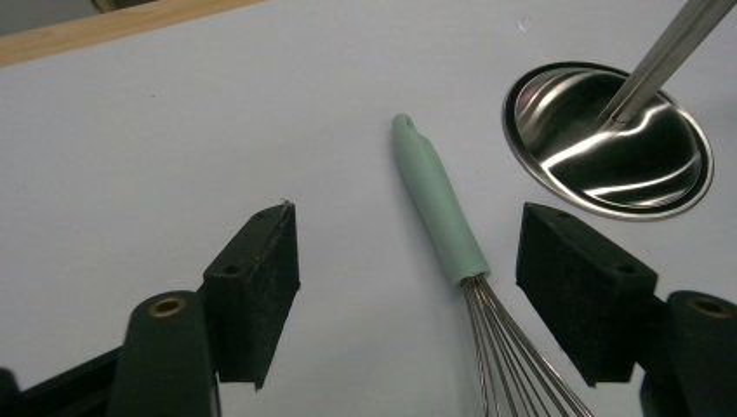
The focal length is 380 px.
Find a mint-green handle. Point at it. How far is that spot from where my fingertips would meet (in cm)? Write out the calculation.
Where the fingertips would meet: at (400, 233), depth: about 11.4 cm
Mint-green handle: at (440, 212), depth: about 21.0 cm
Forward = object depth - fingertip depth = 21.0 - 11.4 = 9.6 cm
Right of the fingertips: about 3.0 cm
Down from the fingertips: about -0.5 cm
Straight-line distance = sqrt(forward^2 + right^2 + down^2) = sqrt(9.6^2 + 3.0^2 + (-0.5)^2) = 10.1 cm
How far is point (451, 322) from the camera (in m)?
0.204
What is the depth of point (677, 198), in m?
0.246
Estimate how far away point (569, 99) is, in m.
0.283
